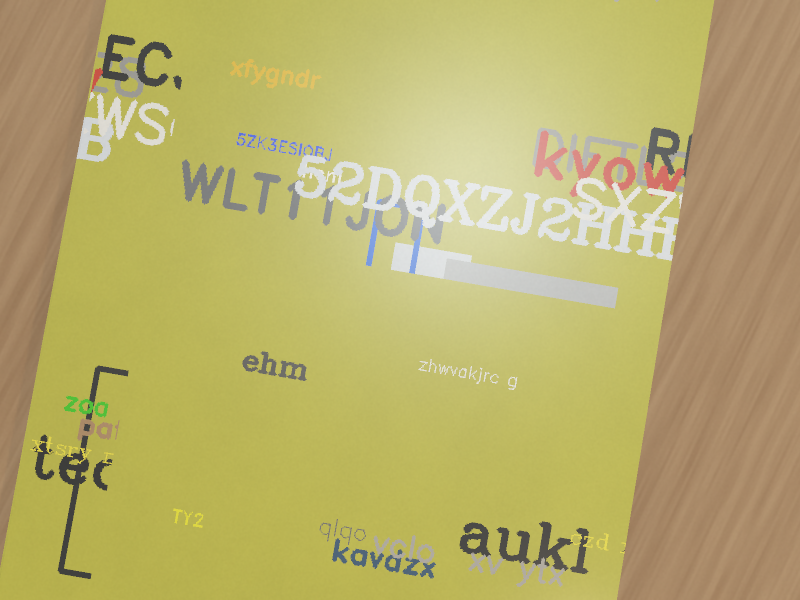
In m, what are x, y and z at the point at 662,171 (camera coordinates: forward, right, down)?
(0.192, 0.071, -0.035)

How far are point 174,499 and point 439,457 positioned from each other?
0.072m

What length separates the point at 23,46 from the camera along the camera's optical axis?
214 millimetres

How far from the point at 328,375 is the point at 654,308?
0.295ft

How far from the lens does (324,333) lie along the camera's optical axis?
19.1cm

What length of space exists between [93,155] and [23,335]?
0.061 meters

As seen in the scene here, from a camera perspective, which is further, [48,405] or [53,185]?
[53,185]

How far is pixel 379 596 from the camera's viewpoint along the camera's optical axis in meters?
0.189

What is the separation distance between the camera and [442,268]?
0.627 ft

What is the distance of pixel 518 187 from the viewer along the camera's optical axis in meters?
0.192

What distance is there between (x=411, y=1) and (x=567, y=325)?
0.098m

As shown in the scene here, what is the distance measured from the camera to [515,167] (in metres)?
0.192

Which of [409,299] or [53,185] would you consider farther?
[53,185]

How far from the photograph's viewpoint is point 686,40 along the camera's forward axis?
19.3cm

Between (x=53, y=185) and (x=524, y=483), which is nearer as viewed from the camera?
(x=524, y=483)

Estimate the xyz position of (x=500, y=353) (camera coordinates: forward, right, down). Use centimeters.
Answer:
(19.1, 2.7, 1.4)

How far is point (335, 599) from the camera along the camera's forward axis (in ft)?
0.619

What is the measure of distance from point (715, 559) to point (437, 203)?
5.27 inches

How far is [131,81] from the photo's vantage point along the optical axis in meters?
0.193

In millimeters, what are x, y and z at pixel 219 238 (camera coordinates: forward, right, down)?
(191, -49, -17)

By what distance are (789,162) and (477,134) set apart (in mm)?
98
